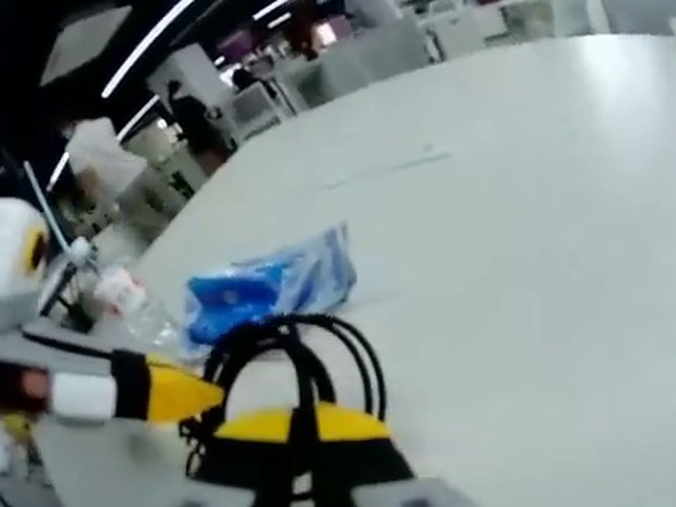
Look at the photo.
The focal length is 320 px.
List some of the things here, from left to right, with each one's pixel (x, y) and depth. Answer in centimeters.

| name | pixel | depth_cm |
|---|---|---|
| clear plastic bottle | [144, 318] | 38.0 |
| white office chair | [251, 112] | 268.9 |
| blue plastic package | [318, 274] | 30.9 |

